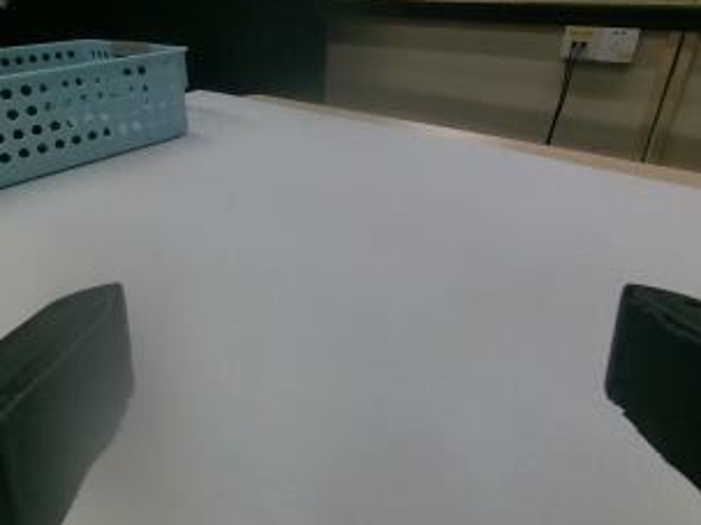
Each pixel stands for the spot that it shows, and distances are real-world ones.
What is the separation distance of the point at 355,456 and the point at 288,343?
69 millimetres

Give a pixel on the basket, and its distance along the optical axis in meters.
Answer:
[17, 130], 0.389 meters

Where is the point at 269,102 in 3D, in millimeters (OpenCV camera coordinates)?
(-101, -197, 619)

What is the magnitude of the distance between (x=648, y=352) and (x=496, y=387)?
13.3cm

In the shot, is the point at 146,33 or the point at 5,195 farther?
the point at 146,33

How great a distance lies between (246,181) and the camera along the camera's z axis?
0.401 meters

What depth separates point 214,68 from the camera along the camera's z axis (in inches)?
42.95

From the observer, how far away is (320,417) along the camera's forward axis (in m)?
0.194

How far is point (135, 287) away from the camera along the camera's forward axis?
27.2 cm

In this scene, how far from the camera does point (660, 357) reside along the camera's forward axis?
3.11 inches

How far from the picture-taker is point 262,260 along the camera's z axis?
0.297m

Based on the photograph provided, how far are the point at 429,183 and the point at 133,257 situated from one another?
0.730 ft

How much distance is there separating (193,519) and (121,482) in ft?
0.103

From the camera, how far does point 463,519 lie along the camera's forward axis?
0.160 m

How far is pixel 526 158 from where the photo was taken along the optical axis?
442 mm

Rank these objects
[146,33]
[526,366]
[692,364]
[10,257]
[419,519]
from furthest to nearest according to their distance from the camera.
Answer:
[146,33]
[10,257]
[526,366]
[419,519]
[692,364]

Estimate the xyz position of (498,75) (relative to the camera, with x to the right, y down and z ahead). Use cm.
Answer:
(42.5, -54.2, 147.9)

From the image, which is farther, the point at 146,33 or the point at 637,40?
the point at 637,40
